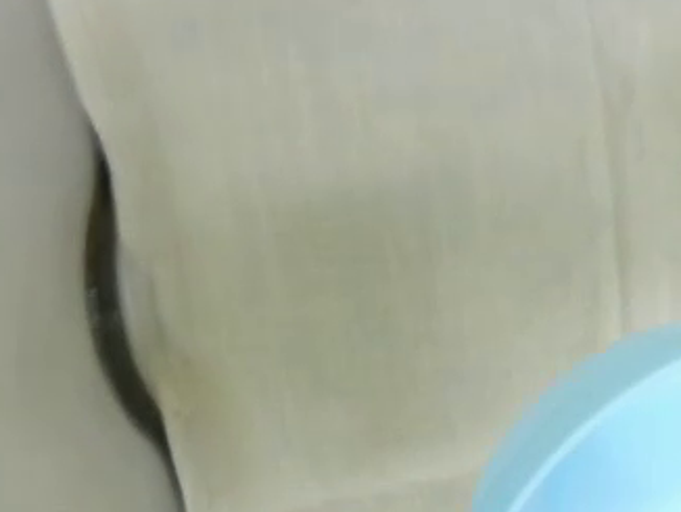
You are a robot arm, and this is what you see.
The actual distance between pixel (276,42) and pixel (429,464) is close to 18.6 cm.
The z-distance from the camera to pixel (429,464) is 31.8 cm.
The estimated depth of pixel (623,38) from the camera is 28.4 cm.
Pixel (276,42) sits 27.4 cm from the camera.
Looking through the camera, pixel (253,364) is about 30.2 cm away.
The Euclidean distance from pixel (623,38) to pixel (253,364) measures 20.0 cm.
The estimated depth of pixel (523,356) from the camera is 31.1 cm.
